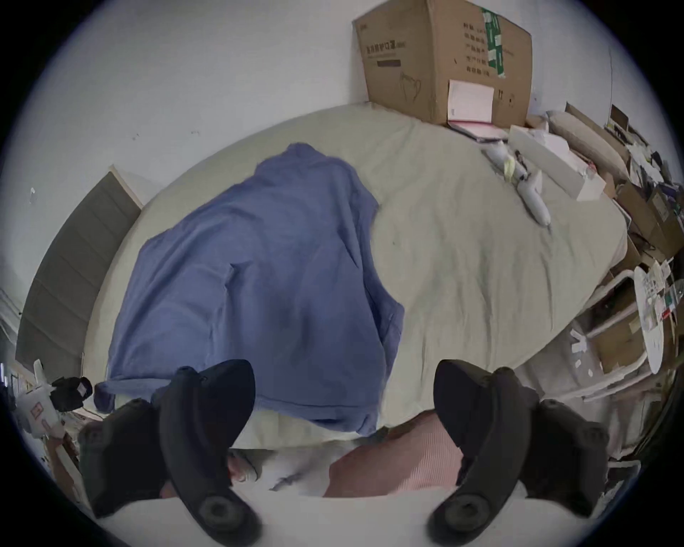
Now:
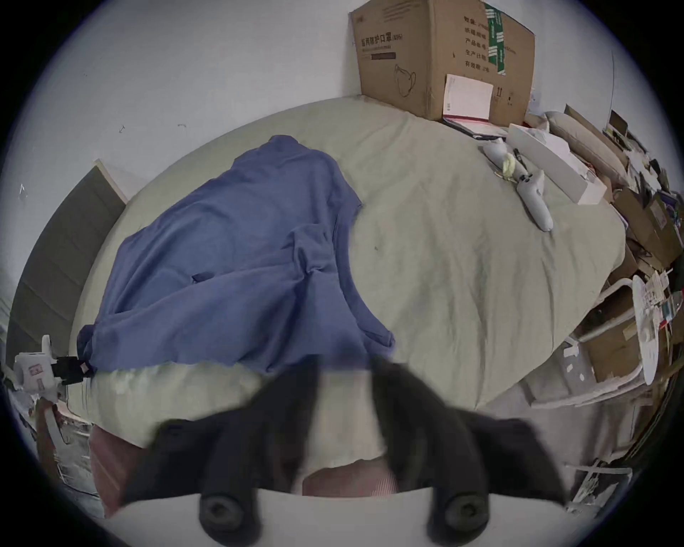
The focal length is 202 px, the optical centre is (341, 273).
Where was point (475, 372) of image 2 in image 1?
[482, 344]
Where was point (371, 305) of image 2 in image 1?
[392, 289]
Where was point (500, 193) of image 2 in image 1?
[502, 192]
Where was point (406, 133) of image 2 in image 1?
[414, 138]
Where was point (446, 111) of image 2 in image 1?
[450, 116]
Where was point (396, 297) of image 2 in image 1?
[413, 283]
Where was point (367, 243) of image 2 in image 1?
[386, 238]
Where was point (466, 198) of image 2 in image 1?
[471, 198]
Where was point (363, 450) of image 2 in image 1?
[389, 415]
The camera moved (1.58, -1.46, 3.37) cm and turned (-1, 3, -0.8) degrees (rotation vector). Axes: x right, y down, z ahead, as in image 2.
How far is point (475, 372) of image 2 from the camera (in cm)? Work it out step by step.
In image 1: (482, 344)
Lens distortion: too large to triangulate
Estimated depth ≈ 13.2 cm
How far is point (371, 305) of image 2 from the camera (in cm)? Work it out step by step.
In image 1: (392, 289)
Lens distortion: small
Corrected for the turn = (392, 289) rotated by (1, -3, 0.8) degrees = (381, 286)
Disparity in y = 286 - 305 = -19 px
Pixels from centre = 286 - 273 = 13 px
Depth = (focal length * move down - pixels from centre * move ahead) / disparity = (202 * (-1.46) - 13 * 3.37) / (-19) = (-294.92 - 43.81) / (-19) = -338.73 / (-19) = 17.8 cm
